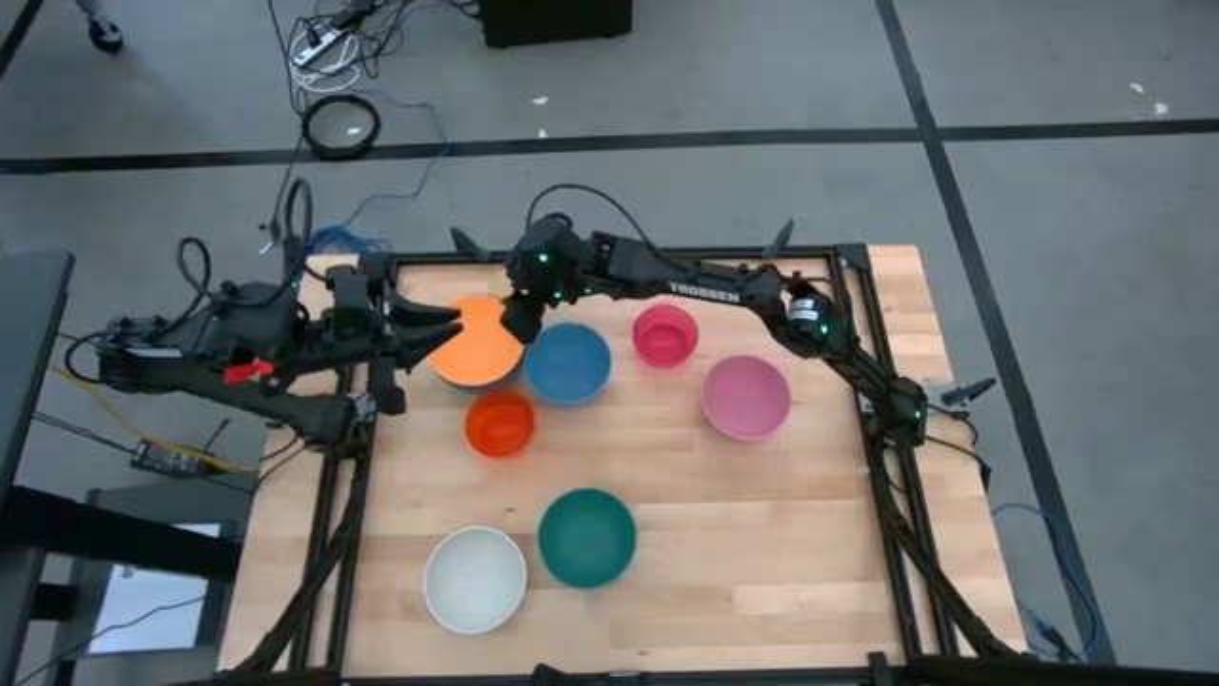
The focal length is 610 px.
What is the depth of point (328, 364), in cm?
65.3
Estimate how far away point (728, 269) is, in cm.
77.5
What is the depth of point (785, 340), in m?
0.785
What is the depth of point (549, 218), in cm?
80.9
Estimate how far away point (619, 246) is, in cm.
80.6
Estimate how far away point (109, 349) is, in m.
0.703
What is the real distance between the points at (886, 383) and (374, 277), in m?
0.713
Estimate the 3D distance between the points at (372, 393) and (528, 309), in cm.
31.9
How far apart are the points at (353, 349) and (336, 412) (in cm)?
31.5
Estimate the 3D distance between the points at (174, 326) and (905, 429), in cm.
97.4
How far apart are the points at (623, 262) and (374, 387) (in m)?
0.349
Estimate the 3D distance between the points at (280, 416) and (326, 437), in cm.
6.9
